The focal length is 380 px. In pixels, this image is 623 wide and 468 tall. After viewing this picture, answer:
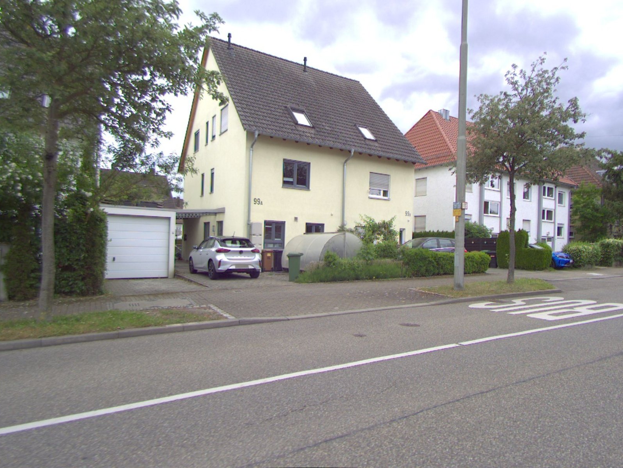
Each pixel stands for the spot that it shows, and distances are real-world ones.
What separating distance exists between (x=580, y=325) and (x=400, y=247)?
8.48 m

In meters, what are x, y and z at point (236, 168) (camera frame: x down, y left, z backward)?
(-2.74, 3.28, -16.88)

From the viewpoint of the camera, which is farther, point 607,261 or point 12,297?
point 607,261

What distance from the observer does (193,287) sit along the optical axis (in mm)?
9955

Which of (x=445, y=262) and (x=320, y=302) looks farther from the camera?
(x=445, y=262)

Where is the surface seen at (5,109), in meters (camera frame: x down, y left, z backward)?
(-2.27, 5.81, -7.35)

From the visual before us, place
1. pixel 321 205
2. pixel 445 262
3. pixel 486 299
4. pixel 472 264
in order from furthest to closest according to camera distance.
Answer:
pixel 321 205, pixel 472 264, pixel 445 262, pixel 486 299

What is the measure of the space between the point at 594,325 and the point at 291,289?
21.1ft

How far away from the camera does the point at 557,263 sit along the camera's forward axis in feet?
66.5

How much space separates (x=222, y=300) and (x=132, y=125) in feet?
12.5

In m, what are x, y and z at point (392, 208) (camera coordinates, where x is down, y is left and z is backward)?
(-1.34, -4.39, -20.77)

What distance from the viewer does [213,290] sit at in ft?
31.3

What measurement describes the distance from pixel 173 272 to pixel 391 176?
12.2 m

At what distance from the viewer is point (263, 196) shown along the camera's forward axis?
16.8 meters

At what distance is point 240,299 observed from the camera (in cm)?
854

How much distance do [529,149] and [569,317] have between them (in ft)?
21.7

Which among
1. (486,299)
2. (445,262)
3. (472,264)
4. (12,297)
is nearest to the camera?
(12,297)

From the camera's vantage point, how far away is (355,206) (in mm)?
19439

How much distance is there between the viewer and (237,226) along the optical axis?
1667 cm

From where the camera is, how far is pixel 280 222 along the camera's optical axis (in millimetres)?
17373

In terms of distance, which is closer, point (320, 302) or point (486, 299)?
point (320, 302)

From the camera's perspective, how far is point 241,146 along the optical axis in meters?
16.4

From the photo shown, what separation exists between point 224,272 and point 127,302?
5.70 metres
